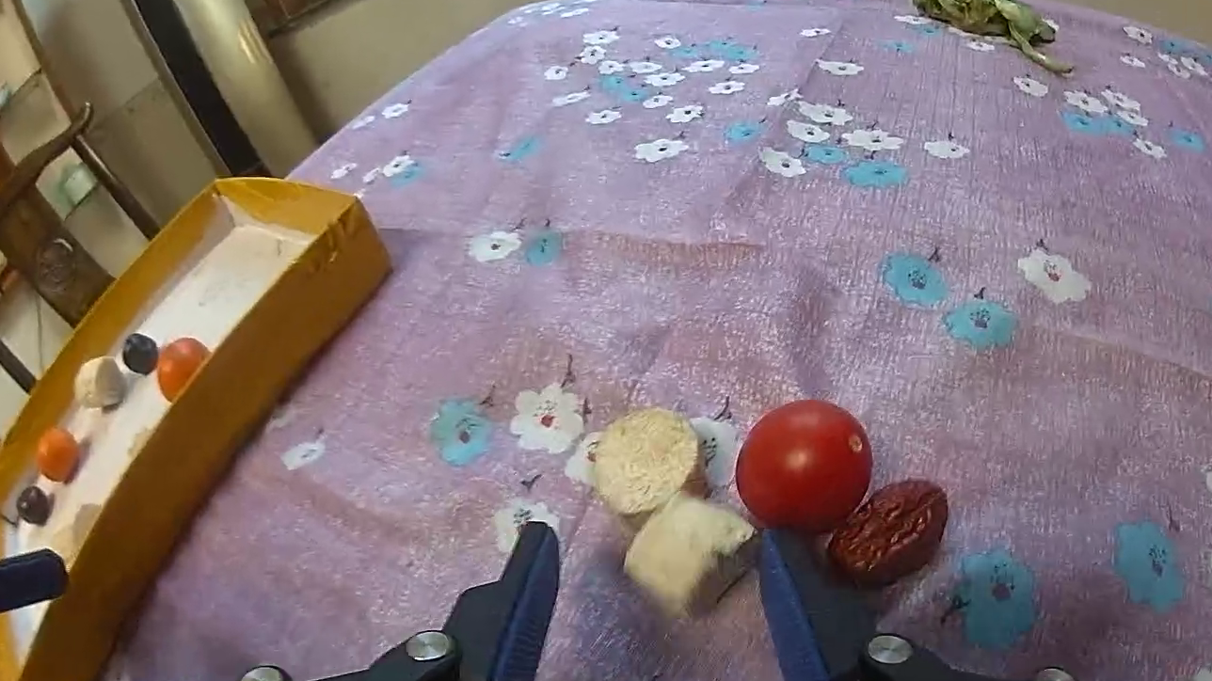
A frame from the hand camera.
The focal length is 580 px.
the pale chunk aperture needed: 26 millimetres
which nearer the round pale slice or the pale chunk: the pale chunk
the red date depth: 113 millimetres
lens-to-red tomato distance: 115 millimetres
